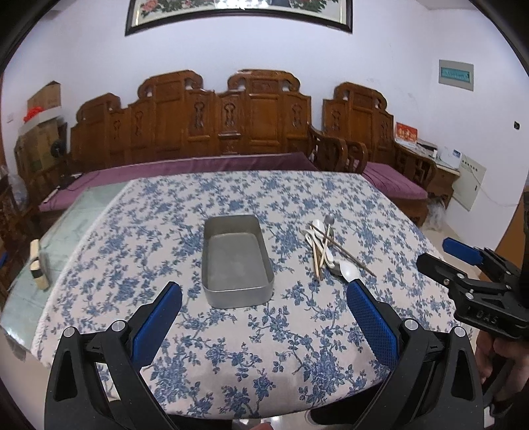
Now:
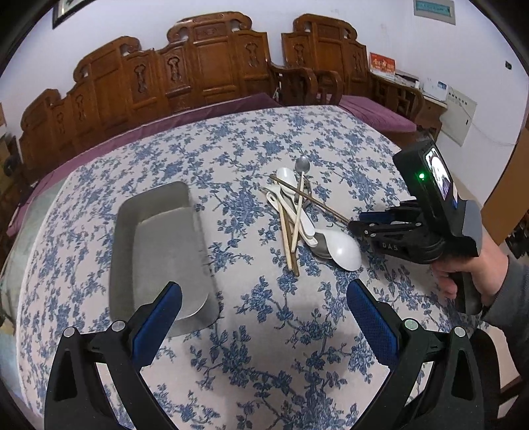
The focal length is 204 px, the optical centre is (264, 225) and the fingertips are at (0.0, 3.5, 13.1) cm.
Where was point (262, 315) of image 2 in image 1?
[297, 301]
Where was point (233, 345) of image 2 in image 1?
[278, 316]
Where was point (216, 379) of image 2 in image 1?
[264, 335]
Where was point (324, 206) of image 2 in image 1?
[341, 247]
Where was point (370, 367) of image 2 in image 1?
[361, 343]
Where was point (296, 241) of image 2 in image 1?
[322, 264]
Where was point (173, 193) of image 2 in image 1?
[243, 222]
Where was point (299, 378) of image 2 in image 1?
[317, 340]
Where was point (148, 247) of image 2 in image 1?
[220, 253]
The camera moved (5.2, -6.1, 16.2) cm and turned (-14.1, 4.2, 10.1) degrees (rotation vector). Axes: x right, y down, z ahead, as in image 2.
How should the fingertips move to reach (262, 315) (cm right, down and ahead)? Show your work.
Match in image 1: (297, 301)
Lens distortion: small
Without the rotation = (297, 301) rotated by (14.1, -4.2, -10.1) degrees = (288, 242)
Disparity in y = 242 - 315 = -73 px
Pixels from centre = 242 - 225 = 17 px
Depth = (focal length * move down - pixels from centre * move ahead) / disparity = (204 * (-6.1) - 17 * 16.2) / (-73) = (-1244.4 - 275.4) / (-73) = -1519.8 / (-73) = 20.8 cm
Right of the camera ~ -0.2 cm
Down from the camera ~ 9.9 cm
From the fingertips = (right, down, depth) - fingertips = (-0.2, 9.9, 20.8) - (0.0, 3.5, 13.1) = (-0.2, 6.4, 7.7) cm
Would closing now pinch that exact spot? no
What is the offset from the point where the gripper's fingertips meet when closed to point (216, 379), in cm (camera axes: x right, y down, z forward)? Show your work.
Match in image 1: (264, 335)
Lens distortion: too large to triangulate
Depth by eye ~ 16.4 cm
Right of the camera ~ -5.1 cm
Down from the camera ~ 16.2 cm
From the fingertips = (right, down, depth) - fingertips = (-5.1, 16.2, 16.4) - (0.0, 3.5, 13.1) = (-5.1, 12.7, 3.3) cm
Would closing now pinch that exact spot? no
